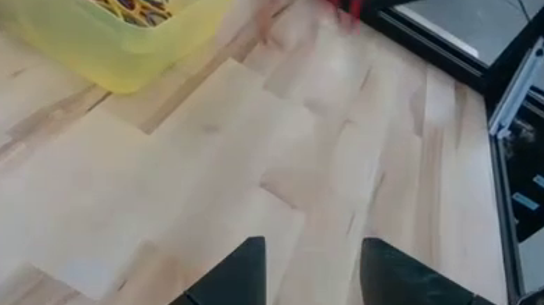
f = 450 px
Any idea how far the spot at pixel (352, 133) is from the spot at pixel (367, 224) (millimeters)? ~116 millimeters
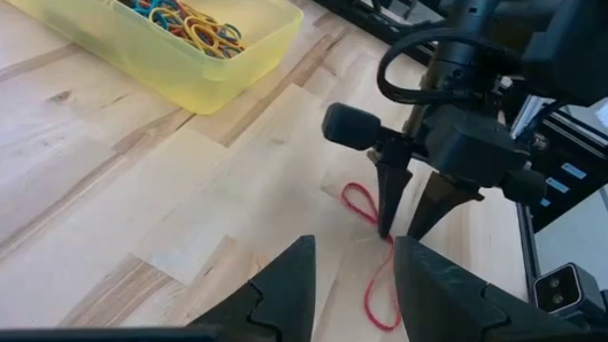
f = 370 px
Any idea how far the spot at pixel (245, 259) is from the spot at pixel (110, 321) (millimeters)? ~89 millimeters
